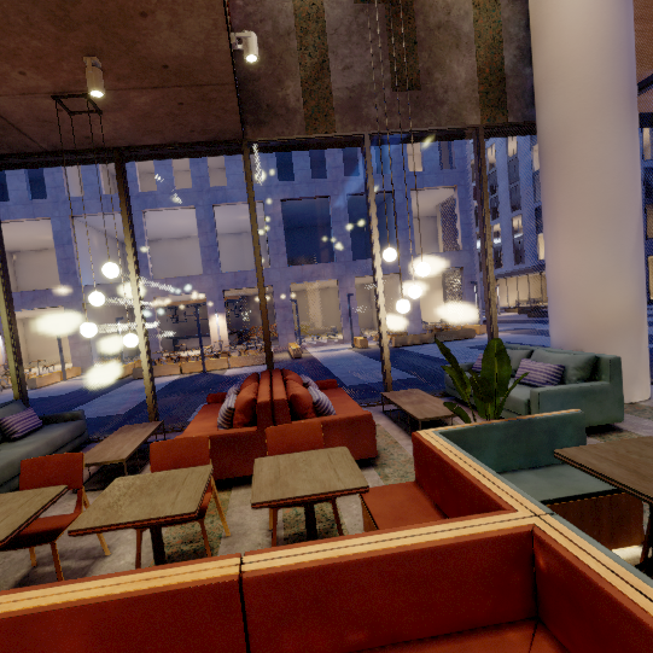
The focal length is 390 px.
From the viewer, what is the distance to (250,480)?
13.3ft

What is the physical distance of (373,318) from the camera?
1255 inches

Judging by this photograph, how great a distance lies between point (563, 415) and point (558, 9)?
5885 millimetres

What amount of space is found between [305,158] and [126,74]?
2026 cm

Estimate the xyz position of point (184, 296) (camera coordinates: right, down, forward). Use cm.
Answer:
(-897, -186, 2384)

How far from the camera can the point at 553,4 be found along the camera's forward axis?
5.66 metres

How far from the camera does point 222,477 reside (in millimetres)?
3910

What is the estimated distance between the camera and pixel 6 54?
381cm

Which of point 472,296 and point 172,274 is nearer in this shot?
point 472,296

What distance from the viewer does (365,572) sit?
1413 mm

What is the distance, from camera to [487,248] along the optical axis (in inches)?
273

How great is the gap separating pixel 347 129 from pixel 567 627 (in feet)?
22.0

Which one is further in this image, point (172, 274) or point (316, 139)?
point (172, 274)

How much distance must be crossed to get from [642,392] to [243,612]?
6354mm

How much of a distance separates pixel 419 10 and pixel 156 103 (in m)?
4.69

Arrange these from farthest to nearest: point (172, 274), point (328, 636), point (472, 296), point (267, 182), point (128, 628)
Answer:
point (172, 274), point (472, 296), point (267, 182), point (328, 636), point (128, 628)

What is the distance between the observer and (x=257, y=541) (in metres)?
2.93

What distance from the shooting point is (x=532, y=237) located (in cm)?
4299

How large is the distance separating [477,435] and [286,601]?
187cm

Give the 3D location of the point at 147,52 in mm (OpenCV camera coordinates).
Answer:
(-1880, -2863, 4053)

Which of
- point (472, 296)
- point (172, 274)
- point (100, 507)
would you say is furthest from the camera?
point (172, 274)

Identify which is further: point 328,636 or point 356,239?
point 356,239

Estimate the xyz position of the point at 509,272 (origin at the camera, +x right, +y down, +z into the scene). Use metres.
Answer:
(21.72, -6.39, 47.44)
